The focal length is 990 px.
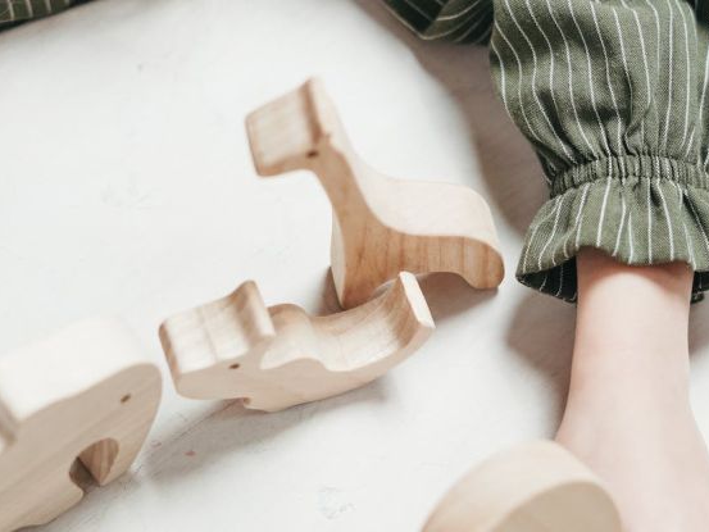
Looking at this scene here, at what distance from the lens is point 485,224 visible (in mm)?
454

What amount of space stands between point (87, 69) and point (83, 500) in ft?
0.77

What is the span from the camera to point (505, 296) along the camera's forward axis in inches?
18.7

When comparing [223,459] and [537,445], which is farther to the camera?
[223,459]

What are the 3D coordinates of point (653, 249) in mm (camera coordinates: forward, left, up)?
(435, -132, 7)

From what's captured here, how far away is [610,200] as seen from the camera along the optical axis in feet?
1.45

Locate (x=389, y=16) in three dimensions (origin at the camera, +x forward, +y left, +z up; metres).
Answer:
(0.56, -0.02, 0.14)

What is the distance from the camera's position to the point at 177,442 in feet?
1.41

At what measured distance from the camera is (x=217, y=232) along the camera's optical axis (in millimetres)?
483

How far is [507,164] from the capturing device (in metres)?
0.51

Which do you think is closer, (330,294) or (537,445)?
(537,445)

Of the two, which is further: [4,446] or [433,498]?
[433,498]

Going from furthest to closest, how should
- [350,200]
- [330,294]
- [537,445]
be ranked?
[330,294] > [350,200] > [537,445]

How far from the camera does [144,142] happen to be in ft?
1.66

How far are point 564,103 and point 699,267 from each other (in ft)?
0.32

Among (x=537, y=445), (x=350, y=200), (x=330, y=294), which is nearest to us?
(x=537, y=445)

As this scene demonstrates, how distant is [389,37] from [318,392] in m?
0.22

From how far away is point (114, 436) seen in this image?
0.37m

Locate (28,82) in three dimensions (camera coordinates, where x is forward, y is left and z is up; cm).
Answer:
(52, 17, 10)

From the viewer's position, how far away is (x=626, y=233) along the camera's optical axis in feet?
1.43

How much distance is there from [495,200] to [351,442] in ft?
0.49

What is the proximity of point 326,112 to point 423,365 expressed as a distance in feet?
0.47

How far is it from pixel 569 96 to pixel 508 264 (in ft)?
0.28
